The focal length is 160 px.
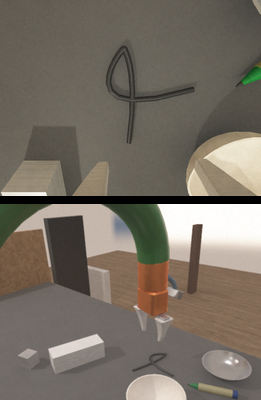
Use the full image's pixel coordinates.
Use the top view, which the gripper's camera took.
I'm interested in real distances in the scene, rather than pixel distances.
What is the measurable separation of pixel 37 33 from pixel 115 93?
0.10m

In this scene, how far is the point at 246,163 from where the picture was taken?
0.794 ft

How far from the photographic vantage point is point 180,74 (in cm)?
19.3

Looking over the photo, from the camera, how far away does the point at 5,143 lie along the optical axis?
210 millimetres

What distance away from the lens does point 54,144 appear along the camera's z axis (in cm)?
21.6

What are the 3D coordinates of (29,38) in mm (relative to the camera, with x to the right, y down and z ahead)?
(-106, -61, 165)

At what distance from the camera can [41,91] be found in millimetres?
187

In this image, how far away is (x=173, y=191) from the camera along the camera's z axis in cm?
27.1

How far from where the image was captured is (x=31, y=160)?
0.735 ft

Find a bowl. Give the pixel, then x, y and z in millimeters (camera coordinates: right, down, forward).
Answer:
(242, 163), at (172, 102, 244)

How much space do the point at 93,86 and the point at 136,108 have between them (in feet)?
0.20

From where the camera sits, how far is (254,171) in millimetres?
236

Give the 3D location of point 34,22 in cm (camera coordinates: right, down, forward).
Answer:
(-9.7, -7.5, 16.1)
